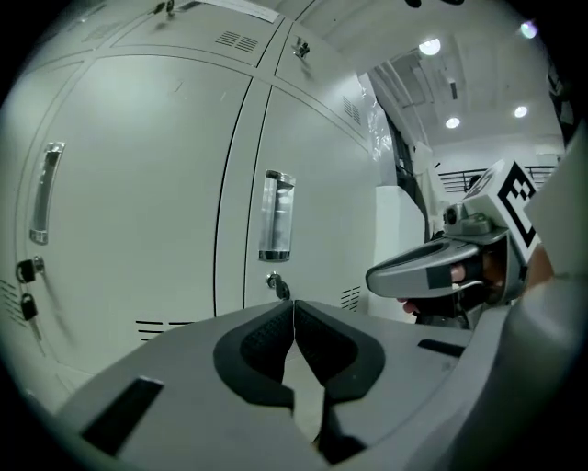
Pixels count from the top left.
**Given the small dark key near (278, 287) and the point at (313, 189), return the one closer to the camera.**
The small dark key near (278, 287).

**Given the point at (270, 187) and the point at (354, 180), return the one closer to the camera.**
The point at (270, 187).

**Given the point at (170, 192) and the point at (273, 147), return the one closer to the camera.**
The point at (170, 192).

**What's the depth to the point at (204, 131)? (in cm) Round it.**
Approximately 11 centimeters.

